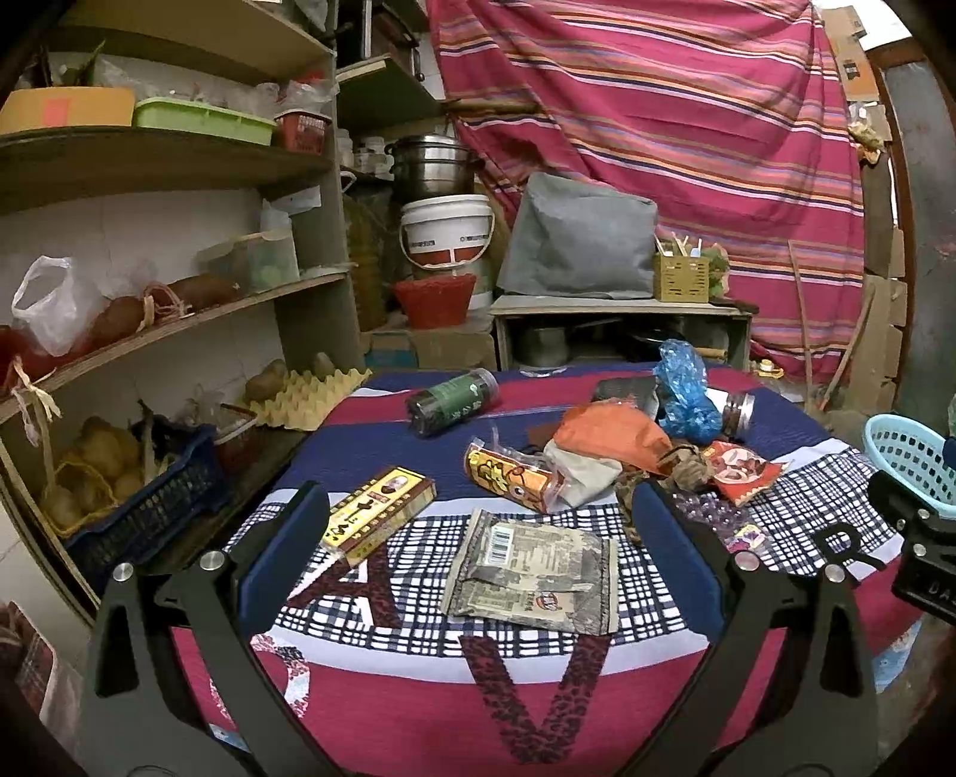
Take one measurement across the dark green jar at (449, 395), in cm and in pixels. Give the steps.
Real size ≈ 5.9 cm
Opposite edges: (443, 382), (462, 421)
Size in the image = √((462 − 443)² + (421 − 382)²) = 43 px
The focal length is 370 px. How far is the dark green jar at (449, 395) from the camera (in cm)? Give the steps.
Distance from the camera = focal length × real size / size in the image = 370 × 5.9 / 43 = 50.8 cm
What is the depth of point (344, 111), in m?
0.92
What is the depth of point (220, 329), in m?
0.73
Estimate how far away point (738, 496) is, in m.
0.26
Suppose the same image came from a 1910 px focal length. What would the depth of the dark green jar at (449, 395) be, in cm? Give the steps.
Distance from the camera = focal length × real size / size in the image = 1910 × 5.9 / 43 = 262.1 cm
